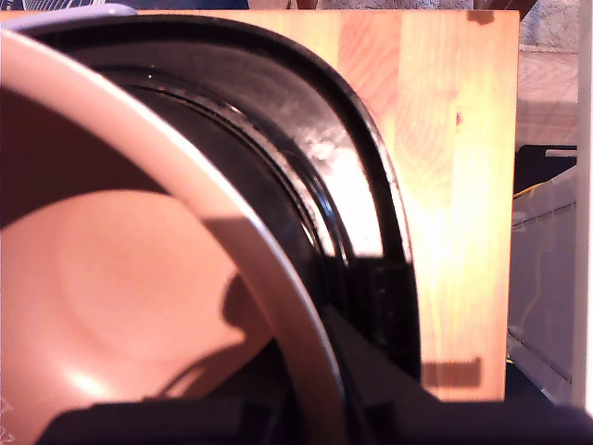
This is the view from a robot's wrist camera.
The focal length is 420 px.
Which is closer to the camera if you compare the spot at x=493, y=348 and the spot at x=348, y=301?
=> The spot at x=348, y=301.
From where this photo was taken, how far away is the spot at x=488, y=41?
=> 11.3 inches.
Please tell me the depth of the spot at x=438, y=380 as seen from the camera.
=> 11.1 inches.
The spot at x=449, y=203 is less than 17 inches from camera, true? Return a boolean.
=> True
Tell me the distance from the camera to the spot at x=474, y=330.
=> 11.0 inches.
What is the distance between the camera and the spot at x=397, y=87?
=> 11.4 inches.
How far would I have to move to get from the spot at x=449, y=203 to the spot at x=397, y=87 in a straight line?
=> 3.4 inches.
